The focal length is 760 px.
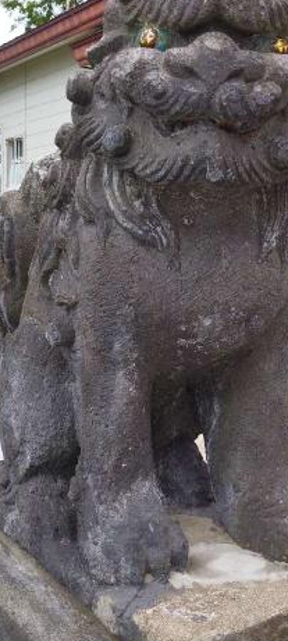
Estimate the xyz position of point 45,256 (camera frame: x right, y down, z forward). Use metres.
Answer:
(-0.18, -0.12, 1.37)

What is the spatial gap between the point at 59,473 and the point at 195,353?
17.8 inches

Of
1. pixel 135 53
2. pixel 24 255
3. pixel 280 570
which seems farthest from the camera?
pixel 24 255

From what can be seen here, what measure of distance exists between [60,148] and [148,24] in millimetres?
250

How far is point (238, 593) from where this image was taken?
1197 mm

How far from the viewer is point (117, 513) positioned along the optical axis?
1.25m

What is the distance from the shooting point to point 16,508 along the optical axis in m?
1.55

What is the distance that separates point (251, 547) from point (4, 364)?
0.62 meters

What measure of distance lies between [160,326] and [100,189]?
0.23 meters

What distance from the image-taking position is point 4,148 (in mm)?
9684

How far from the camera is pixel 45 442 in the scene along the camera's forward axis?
147cm

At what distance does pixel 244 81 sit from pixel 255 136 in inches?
3.3

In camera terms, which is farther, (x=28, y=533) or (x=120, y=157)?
(x=28, y=533)

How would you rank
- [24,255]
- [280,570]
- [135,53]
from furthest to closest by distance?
[24,255] → [280,570] → [135,53]

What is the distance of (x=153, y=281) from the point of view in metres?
1.17

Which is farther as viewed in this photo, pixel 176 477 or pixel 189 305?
pixel 176 477

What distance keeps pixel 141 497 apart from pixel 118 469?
0.06 meters

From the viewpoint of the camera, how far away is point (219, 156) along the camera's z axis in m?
1.04

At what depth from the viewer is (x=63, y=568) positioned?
1.34 m

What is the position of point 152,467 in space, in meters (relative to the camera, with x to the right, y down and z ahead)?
(0.01, 0.25, 1.30)

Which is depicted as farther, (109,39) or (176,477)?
(176,477)

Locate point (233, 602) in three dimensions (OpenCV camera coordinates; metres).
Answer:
(0.13, 0.42, 1.17)

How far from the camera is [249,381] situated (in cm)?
132
